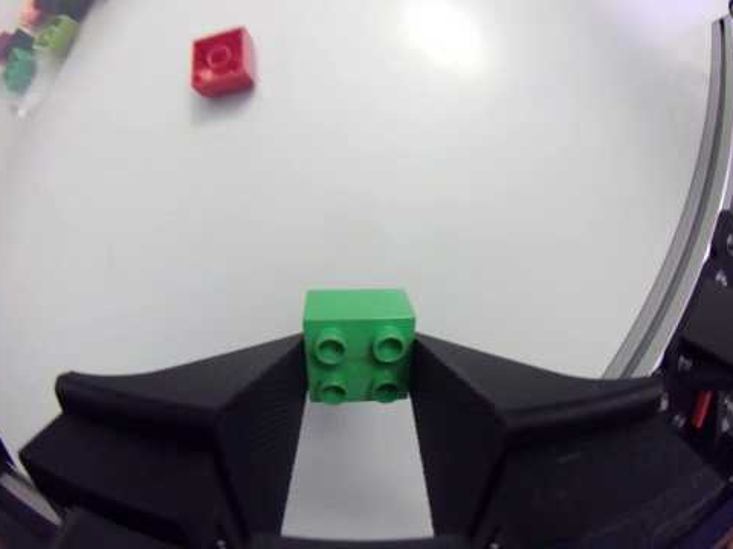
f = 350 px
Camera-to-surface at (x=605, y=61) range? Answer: Estimated at 16.4 centimetres.
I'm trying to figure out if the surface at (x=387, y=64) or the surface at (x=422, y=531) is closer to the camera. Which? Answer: Going with the surface at (x=387, y=64).
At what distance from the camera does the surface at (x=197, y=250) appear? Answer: Its depth is about 17.8 centimetres.
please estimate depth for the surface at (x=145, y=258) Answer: It's roughly 17.8 centimetres from the lens.
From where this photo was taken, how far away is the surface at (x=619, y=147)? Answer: Around 17.2 centimetres.
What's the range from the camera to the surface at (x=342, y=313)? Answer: That's 9.6 centimetres.
